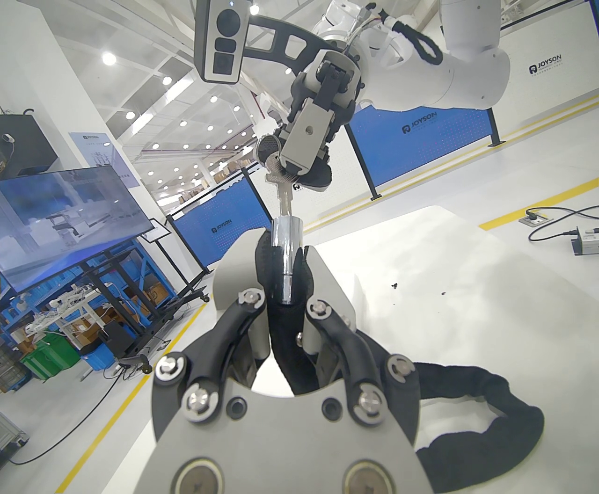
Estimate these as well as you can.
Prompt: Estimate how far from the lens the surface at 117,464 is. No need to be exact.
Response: That's 1.07 m.

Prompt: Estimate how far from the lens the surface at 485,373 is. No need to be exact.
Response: That's 0.19 m.

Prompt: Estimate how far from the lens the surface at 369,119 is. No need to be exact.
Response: That's 2.55 m.

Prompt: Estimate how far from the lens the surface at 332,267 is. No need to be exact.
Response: That's 0.54 m.

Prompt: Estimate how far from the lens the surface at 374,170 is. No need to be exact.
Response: That's 2.78 m.

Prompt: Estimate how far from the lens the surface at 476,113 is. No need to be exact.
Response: That's 2.32 m.

